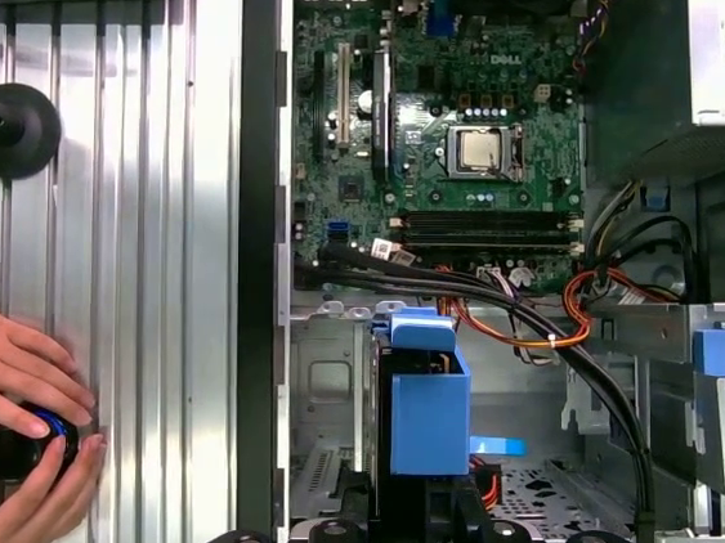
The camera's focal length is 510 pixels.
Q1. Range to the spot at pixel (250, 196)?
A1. I'd say 27.4 cm.

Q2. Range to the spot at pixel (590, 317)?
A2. I'd say 40.0 cm.

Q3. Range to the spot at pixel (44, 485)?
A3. I'd say 38.5 cm.

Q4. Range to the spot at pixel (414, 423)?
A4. I'd say 12.5 cm.

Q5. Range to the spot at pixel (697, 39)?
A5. I'd say 29.3 cm.

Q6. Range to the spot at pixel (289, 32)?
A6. I'd say 28.9 cm.

